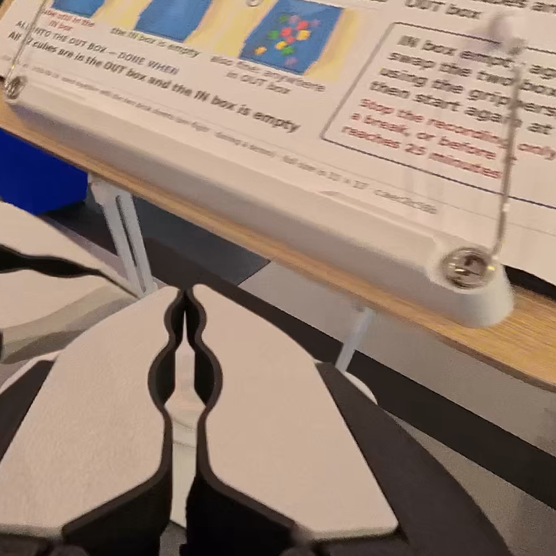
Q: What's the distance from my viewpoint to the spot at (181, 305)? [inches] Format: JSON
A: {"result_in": 4.6}
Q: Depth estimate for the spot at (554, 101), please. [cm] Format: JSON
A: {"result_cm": 16.1}
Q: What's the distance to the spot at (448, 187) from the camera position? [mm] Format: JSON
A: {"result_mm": 154}
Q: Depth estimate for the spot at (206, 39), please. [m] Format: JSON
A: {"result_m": 0.194}
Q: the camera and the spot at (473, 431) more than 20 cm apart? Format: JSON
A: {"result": true}
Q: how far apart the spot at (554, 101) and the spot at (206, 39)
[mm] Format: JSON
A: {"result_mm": 126}
